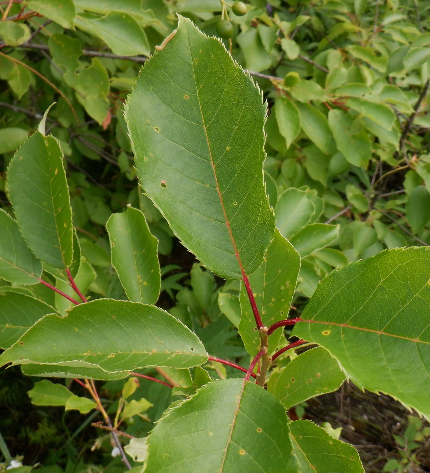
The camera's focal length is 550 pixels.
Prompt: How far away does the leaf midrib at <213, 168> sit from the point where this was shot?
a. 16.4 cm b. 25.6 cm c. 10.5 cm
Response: a

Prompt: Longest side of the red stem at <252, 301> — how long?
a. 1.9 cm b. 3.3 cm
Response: a

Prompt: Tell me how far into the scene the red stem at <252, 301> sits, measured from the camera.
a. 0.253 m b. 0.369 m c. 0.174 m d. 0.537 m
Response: c

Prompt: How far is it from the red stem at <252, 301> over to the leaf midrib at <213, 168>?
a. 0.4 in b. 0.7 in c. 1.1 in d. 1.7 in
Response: d

